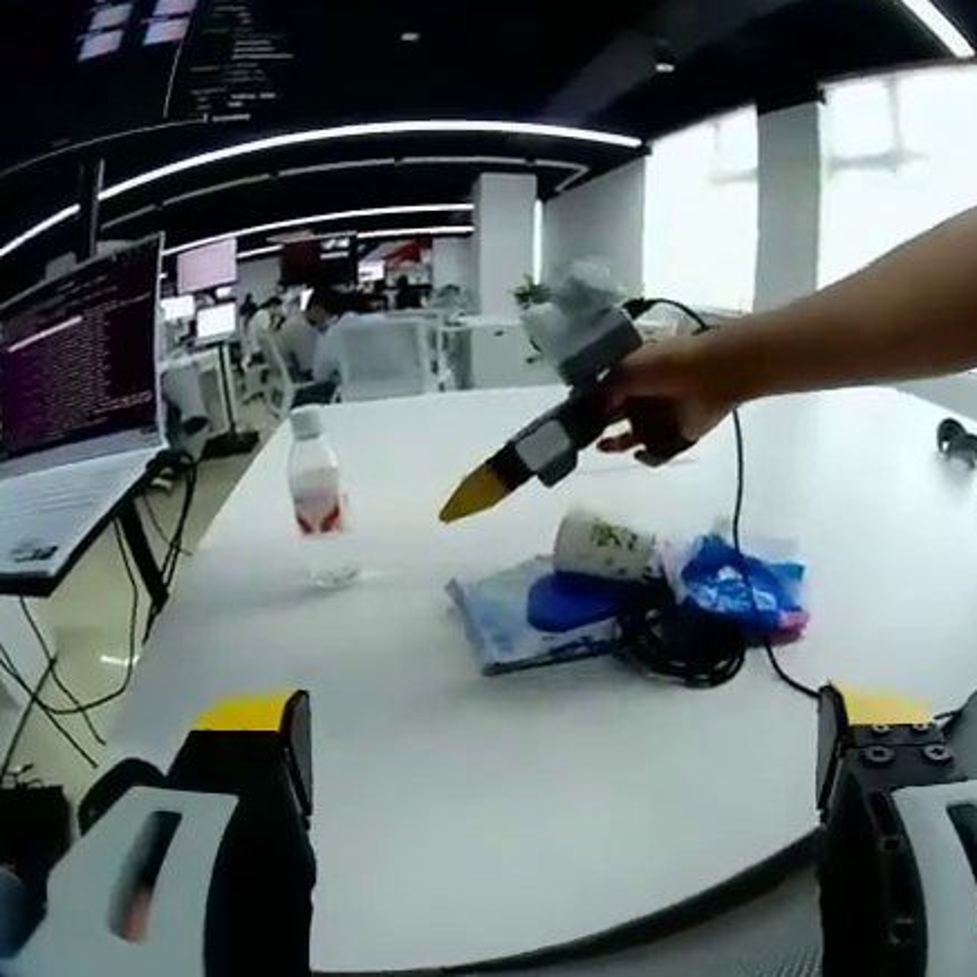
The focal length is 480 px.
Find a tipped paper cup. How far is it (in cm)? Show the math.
Pixel: (610, 543)
Edge pixels: (556, 539), (658, 553)
Apparent size = √((658 - 556)² + (553 - 539)²) = 103 px
Real size ≈ 9.3 cm
Depth = focal length · real size / apparent size = 480 · 9.3 / 103 = 43.3 cm
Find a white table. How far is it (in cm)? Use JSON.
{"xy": [525, 794], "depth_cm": 25.0}
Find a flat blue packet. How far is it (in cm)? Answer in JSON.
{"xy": [498, 619], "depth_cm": 39.1}
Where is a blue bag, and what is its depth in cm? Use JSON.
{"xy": [745, 588], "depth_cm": 38.9}
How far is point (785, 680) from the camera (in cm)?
32.9
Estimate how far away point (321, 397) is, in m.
2.30
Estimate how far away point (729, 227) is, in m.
3.22
